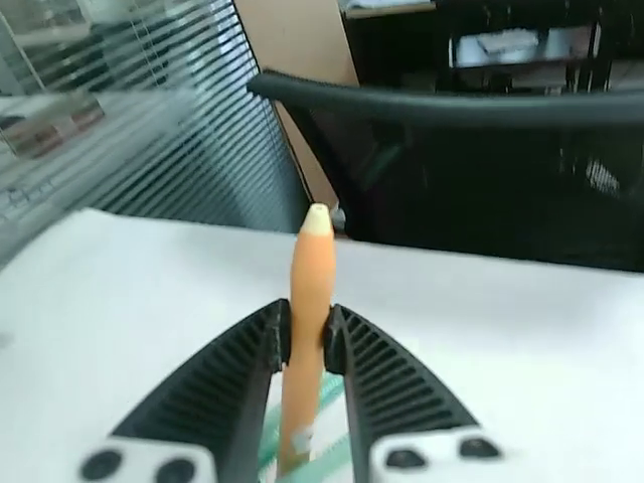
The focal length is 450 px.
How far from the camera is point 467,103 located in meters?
0.406

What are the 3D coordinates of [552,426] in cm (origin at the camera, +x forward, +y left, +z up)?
(34.8, -16.8, -14.1)

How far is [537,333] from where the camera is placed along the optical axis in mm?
417

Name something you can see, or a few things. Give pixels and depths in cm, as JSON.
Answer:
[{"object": "orange pen", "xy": [311, 268], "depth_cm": 12.3}]

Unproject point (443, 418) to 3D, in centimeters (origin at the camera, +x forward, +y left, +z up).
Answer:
(8.9, -2.1, -3.4)

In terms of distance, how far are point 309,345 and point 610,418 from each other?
31.9 cm

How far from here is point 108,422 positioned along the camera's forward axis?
0.448 metres

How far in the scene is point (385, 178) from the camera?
22.37 inches

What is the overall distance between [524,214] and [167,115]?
0.854 meters

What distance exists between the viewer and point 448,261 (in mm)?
515

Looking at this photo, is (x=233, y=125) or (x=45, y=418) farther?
(x=233, y=125)

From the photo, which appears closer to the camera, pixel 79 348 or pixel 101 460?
pixel 101 460

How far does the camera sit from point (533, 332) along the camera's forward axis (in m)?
0.418

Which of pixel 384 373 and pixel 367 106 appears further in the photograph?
pixel 367 106

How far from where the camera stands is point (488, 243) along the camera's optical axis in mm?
574

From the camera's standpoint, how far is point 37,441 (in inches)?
17.65

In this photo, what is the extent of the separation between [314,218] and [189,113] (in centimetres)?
110.4

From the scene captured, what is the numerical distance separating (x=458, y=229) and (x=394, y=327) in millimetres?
186
